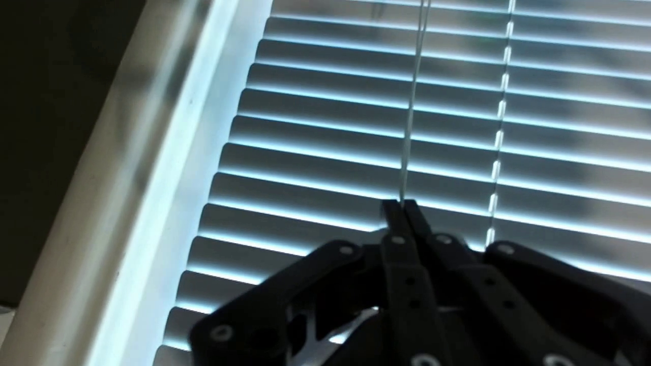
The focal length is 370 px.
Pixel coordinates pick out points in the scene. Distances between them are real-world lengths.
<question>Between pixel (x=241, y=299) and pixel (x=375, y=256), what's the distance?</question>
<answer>That's roughly 48 mm.</answer>
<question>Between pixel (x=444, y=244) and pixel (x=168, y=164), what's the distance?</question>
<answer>That's roughly 213 mm.</answer>
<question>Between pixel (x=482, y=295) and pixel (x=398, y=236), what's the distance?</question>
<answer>That's roughly 42 mm.</answer>
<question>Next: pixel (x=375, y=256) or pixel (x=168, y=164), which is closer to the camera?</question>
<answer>Pixel (x=375, y=256), by the look of it.</answer>
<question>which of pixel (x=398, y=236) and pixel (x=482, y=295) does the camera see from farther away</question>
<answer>It would be pixel (x=398, y=236).</answer>
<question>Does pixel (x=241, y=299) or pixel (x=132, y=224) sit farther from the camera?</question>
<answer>The farther one is pixel (x=132, y=224).</answer>
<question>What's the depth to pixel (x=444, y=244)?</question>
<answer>That's 124 mm.</answer>
